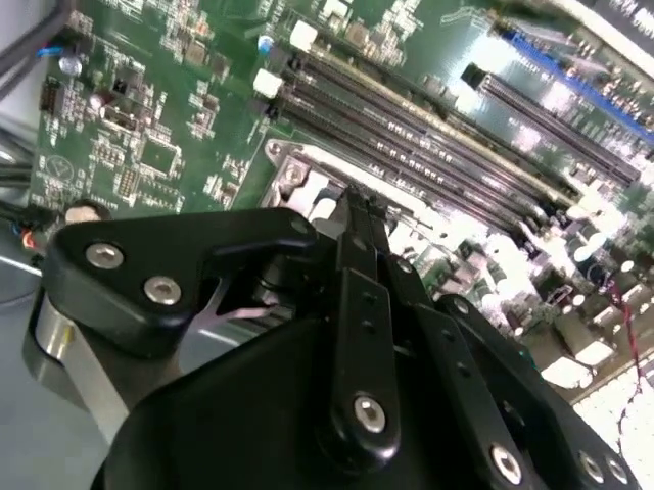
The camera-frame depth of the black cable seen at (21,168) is two hundred two millimetres.
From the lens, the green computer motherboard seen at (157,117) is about one hundred seventy-four millimetres away.
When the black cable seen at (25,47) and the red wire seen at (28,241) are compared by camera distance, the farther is the red wire.
